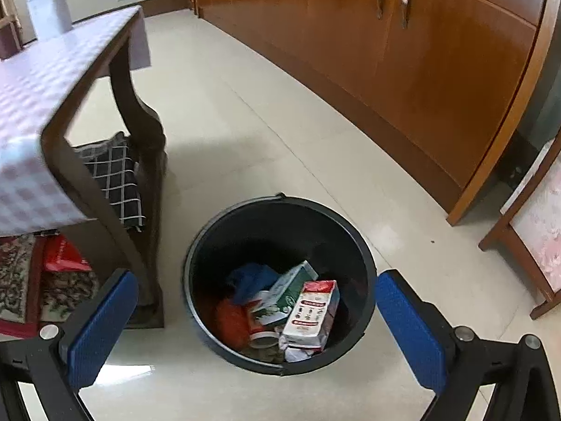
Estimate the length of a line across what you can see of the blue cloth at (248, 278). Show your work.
Physical size ≈ 5.0 cm
Endpoints: (240, 266), (257, 291)
Size in the image = √((257 − 240)² + (291 − 266)²) = 30 px
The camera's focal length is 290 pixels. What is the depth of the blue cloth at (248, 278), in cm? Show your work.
Distance from the camera = focal length × physical size ÷ size in the image = 290 × 5.0 ÷ 30 = 48.3 cm
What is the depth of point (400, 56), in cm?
62.1
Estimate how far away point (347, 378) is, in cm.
41.7
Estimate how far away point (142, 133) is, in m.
0.687
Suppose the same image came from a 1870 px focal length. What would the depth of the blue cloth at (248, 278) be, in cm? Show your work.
Distance from the camera = focal length × physical size ÷ size in the image = 1870 × 5.0 ÷ 30 = 311.7 cm
